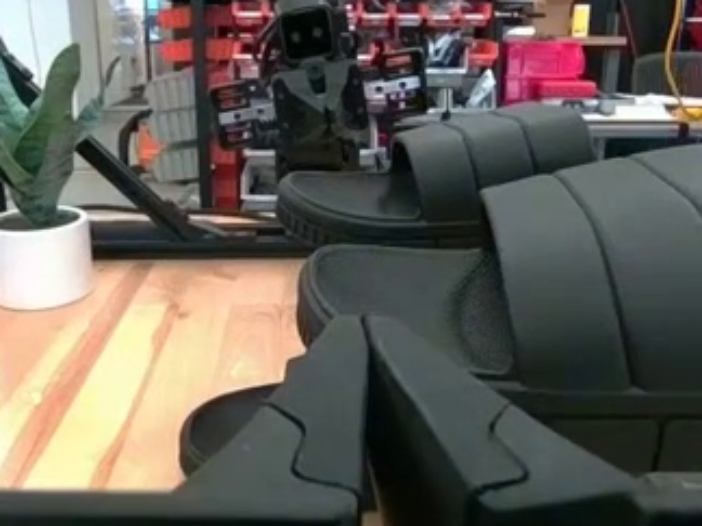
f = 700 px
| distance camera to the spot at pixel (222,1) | 224.5 cm |
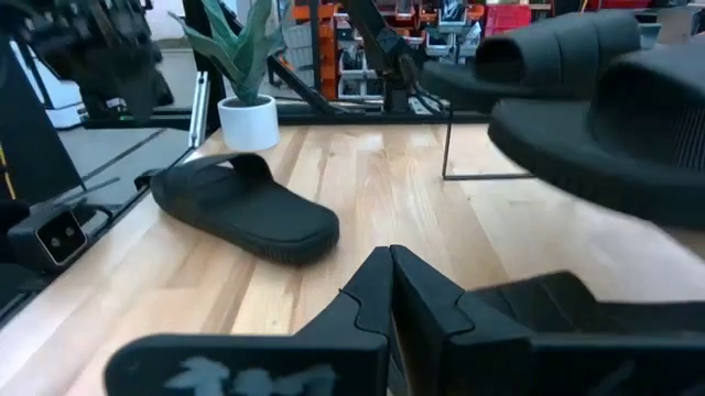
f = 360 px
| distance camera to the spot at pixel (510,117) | 16.4 cm |
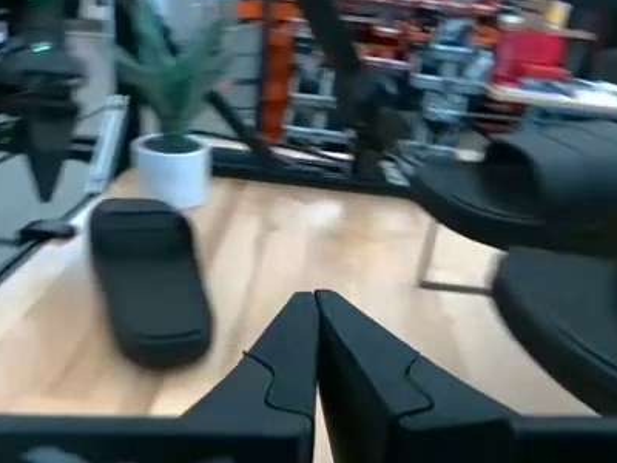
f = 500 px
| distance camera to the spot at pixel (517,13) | 210.1 cm |
